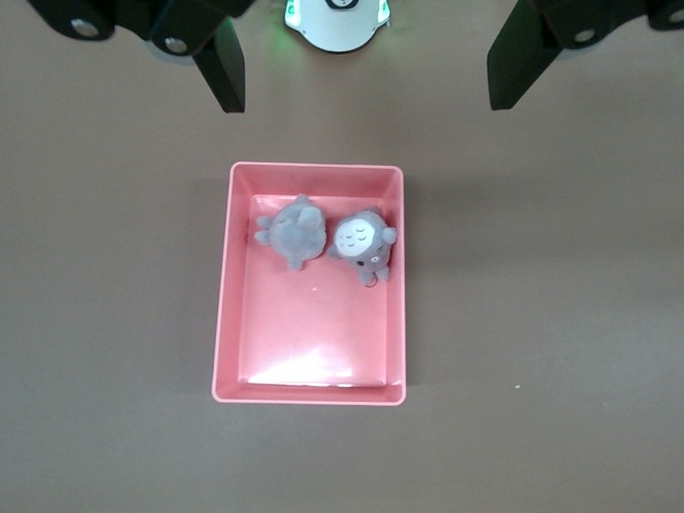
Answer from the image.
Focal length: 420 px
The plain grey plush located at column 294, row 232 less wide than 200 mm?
Yes
